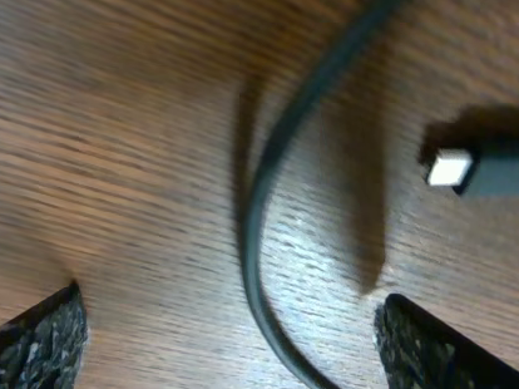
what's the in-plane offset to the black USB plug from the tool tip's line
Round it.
2 in right and 1 in up.
